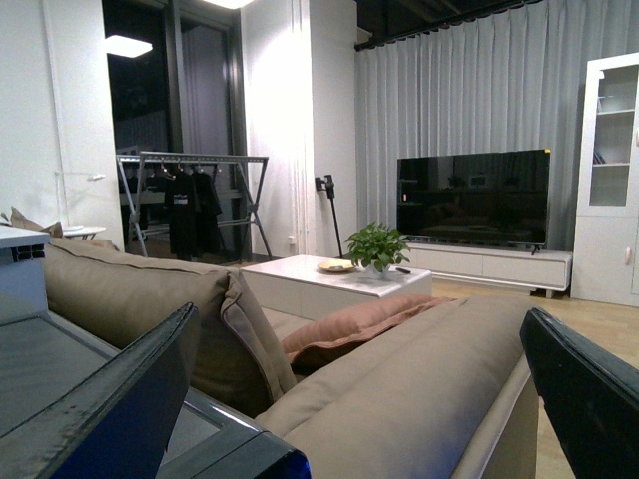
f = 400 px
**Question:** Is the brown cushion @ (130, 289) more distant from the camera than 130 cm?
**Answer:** No

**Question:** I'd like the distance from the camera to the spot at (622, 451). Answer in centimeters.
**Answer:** 7.0 cm

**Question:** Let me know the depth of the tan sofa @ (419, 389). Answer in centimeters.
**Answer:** 55.8 cm

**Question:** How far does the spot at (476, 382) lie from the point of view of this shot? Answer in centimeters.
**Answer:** 63.6 cm

